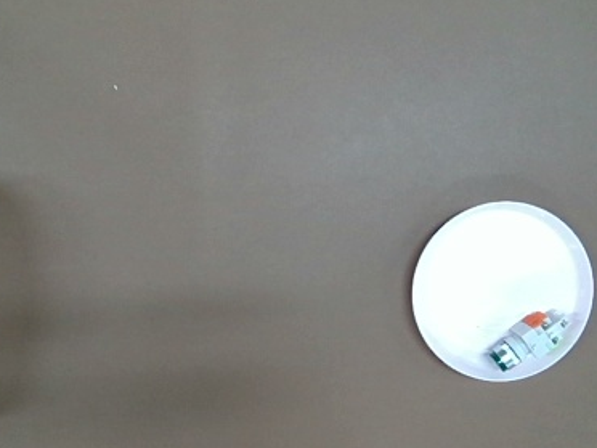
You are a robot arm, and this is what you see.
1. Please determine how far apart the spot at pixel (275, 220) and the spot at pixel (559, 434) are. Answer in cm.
38
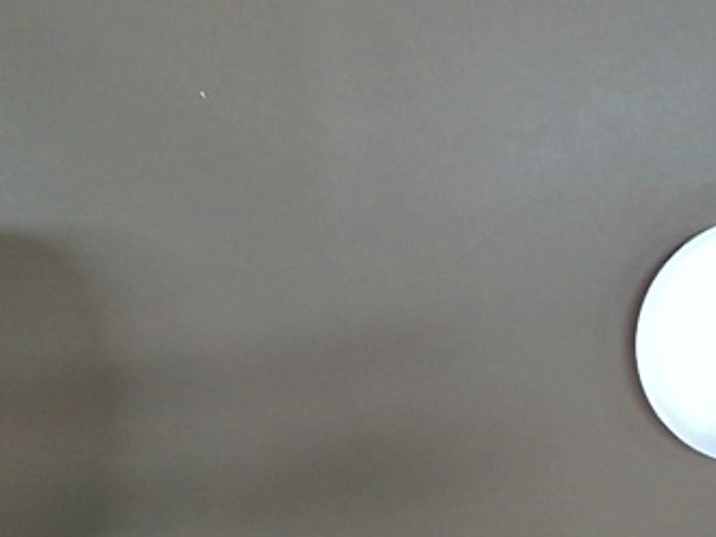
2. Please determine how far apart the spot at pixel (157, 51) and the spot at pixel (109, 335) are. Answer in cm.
21
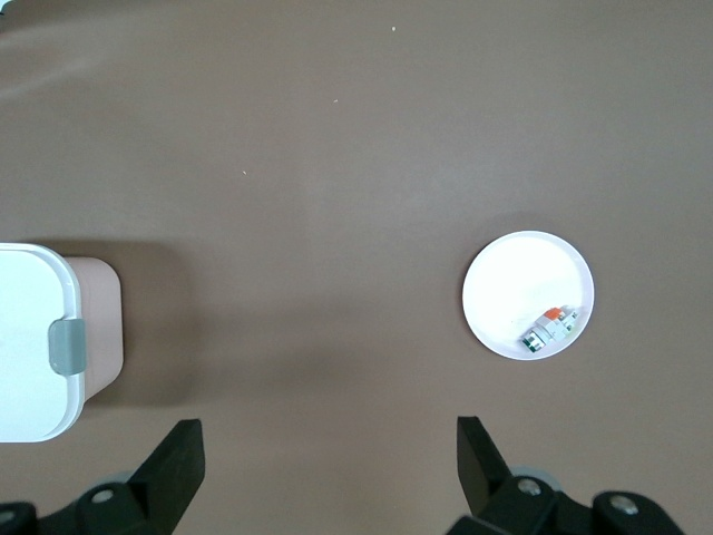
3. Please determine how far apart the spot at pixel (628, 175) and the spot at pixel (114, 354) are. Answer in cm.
78
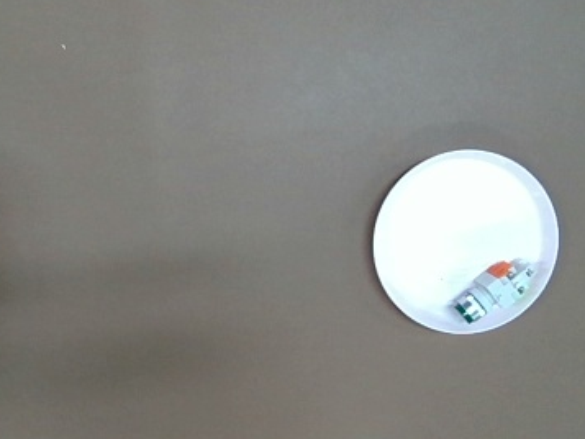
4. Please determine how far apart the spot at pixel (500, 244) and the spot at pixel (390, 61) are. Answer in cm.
22
